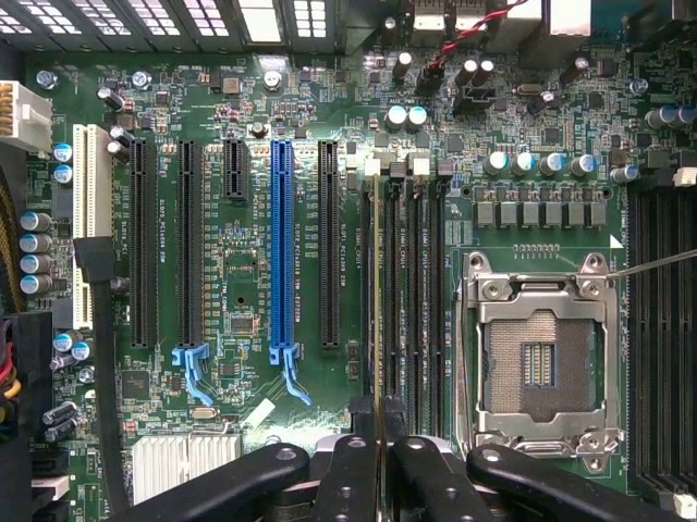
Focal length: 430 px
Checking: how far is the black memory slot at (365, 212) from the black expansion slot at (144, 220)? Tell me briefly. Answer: About 0.098 m apart.
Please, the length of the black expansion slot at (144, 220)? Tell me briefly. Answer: I'd put the black expansion slot at (144, 220) at 0.090 m.
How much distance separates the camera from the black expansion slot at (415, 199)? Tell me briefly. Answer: I'd say 0.194 m.
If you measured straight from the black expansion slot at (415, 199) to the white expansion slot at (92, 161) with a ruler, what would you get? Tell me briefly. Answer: Roughly 0.140 m.
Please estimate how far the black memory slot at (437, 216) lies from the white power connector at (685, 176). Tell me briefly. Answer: approx 0.106 m
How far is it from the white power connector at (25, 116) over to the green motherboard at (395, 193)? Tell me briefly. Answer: Looks like 0.156 m.
